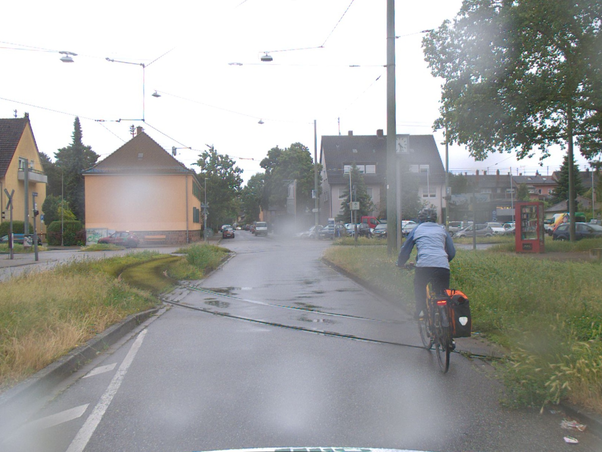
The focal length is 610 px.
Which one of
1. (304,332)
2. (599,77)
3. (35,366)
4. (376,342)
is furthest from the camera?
(599,77)

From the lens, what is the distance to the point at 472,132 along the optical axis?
86.5 ft

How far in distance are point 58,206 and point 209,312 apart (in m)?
67.5

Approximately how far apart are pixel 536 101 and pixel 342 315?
24272 mm

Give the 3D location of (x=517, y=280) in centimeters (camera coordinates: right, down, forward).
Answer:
(375, 89, 1058)

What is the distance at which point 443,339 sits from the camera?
19.9 feet

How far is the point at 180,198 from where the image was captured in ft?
196

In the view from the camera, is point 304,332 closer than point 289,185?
Yes

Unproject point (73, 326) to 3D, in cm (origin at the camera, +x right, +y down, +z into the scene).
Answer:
(-300, 126, 795)

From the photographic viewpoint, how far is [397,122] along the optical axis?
19.3m

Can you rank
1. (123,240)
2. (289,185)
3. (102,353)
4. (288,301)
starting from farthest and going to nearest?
1. (289,185)
2. (123,240)
3. (288,301)
4. (102,353)

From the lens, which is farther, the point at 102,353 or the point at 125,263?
the point at 125,263

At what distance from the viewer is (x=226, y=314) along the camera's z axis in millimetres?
10722

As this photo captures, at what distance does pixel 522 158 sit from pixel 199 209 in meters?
48.8

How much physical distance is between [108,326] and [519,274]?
24.6 feet

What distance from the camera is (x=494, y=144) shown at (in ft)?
110

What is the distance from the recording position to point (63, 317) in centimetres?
793

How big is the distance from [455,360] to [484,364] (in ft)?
1.15

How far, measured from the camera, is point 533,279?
942 cm

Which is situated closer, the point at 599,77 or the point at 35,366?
the point at 35,366

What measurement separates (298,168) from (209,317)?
68.3 metres

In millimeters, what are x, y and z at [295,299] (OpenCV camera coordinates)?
(-128, 1483, 12874)

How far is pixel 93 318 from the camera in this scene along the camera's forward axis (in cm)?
800
